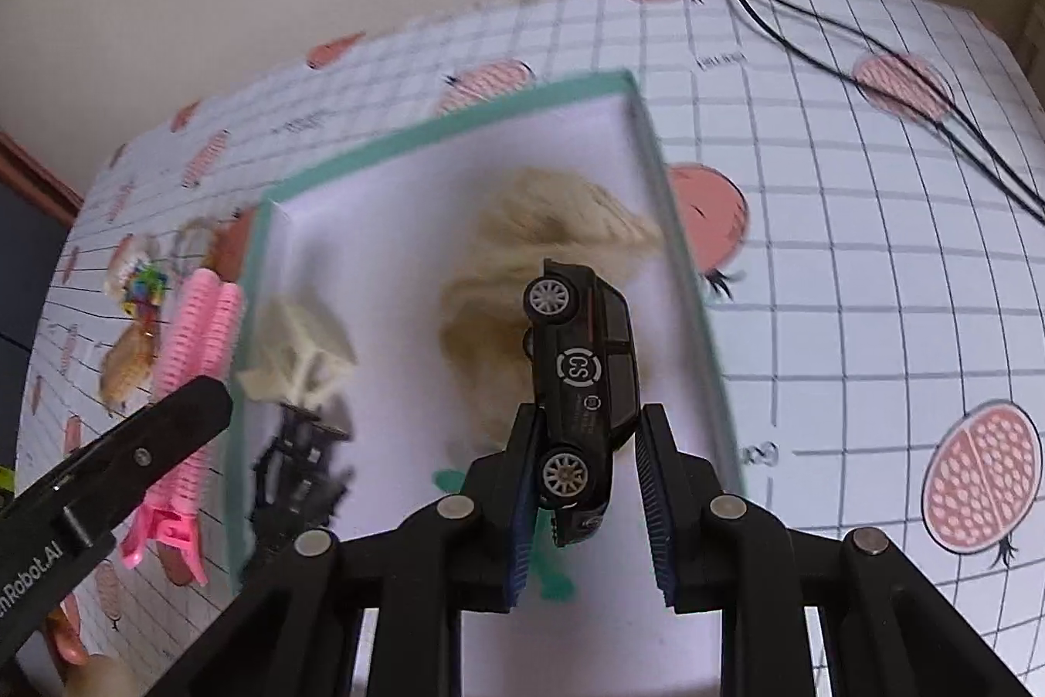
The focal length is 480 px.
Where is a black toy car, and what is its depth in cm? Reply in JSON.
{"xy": [578, 342], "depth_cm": 11.7}
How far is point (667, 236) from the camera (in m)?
0.20
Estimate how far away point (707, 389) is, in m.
0.17
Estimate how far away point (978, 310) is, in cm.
16.1
